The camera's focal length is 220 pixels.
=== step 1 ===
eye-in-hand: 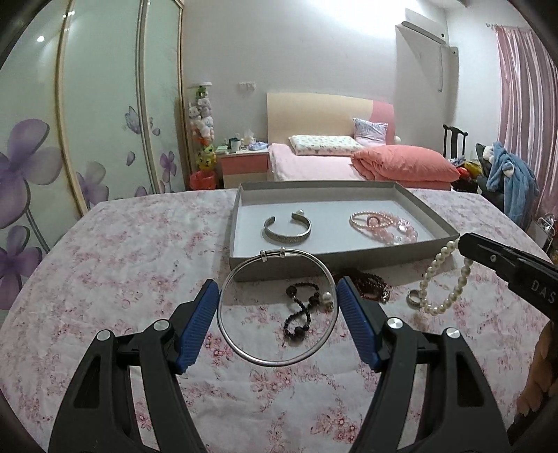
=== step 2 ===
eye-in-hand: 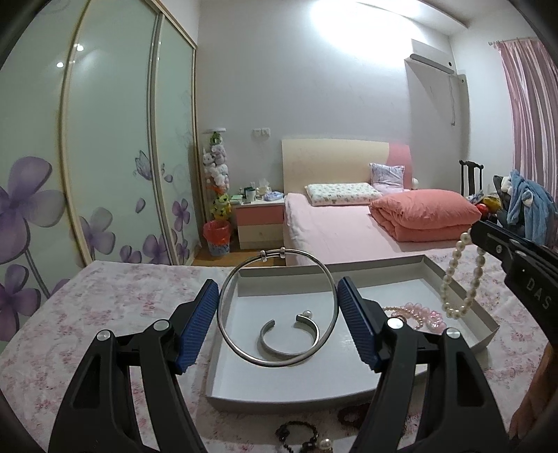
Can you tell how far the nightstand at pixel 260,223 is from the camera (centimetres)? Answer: 198.7 centimetres
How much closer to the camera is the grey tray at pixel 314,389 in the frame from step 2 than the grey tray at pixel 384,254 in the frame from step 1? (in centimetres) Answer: 6.9 centimetres
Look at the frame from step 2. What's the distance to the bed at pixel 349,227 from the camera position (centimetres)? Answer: 135.2 centimetres
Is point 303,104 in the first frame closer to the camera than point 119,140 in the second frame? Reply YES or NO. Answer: NO
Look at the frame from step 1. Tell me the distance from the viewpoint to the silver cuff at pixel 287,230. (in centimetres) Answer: 31.3 centimetres
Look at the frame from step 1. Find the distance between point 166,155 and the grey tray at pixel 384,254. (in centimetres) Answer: 185.2 centimetres
